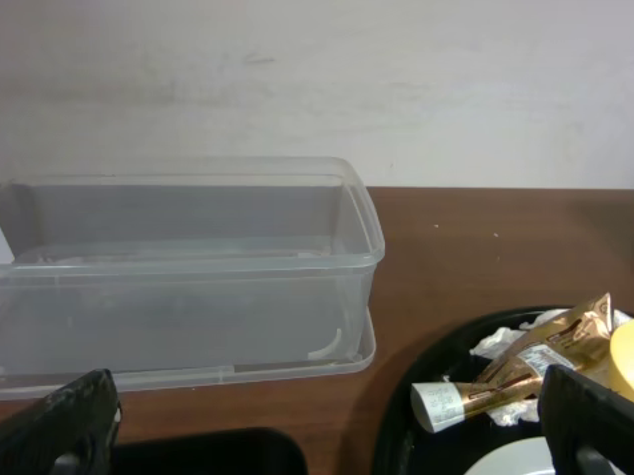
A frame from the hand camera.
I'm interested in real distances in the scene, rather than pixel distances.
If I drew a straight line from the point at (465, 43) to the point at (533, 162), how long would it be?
21.0 cm
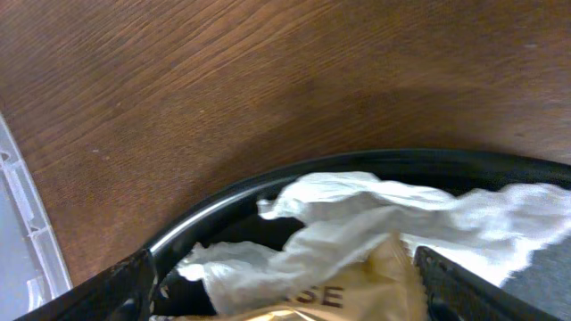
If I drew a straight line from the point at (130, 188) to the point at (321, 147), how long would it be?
11.4 cm
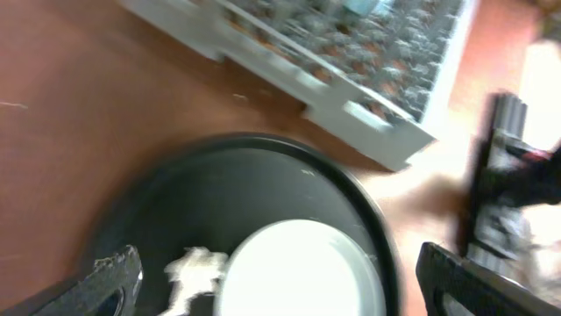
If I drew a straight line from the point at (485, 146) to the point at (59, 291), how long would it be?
58.8 cm
